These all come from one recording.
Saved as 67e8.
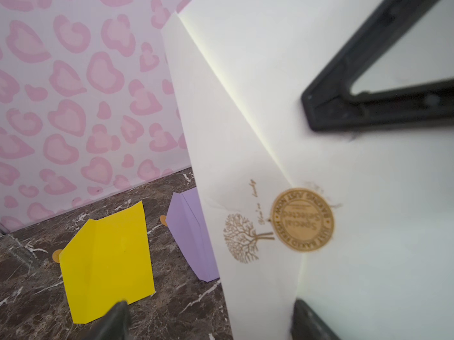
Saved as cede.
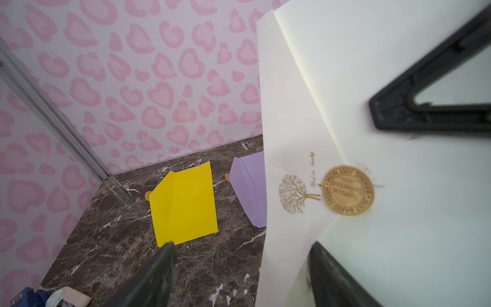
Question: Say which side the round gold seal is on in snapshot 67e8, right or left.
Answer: right

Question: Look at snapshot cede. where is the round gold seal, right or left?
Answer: right

